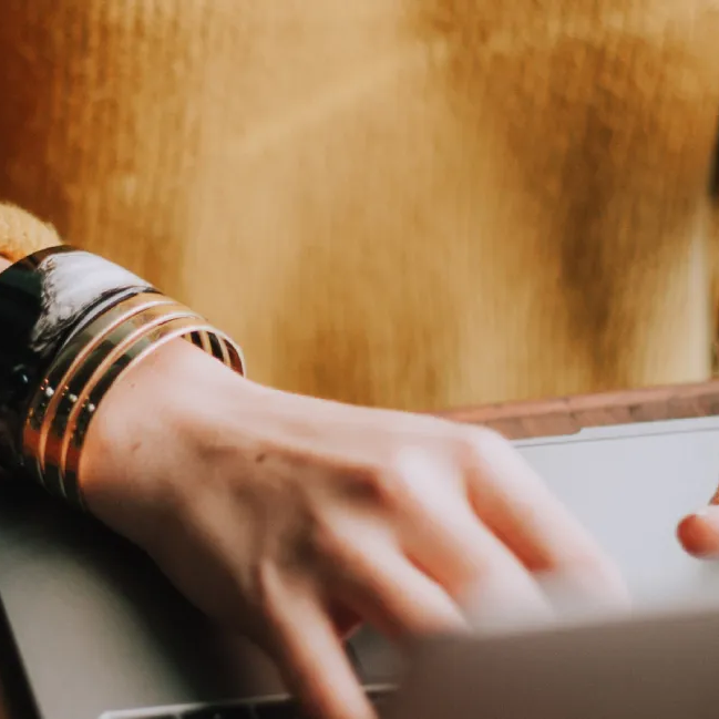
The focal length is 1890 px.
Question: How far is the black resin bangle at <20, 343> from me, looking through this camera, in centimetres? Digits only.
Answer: 53

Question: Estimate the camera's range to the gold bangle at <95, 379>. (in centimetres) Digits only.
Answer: 52

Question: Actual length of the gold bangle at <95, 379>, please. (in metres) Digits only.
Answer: 0.06

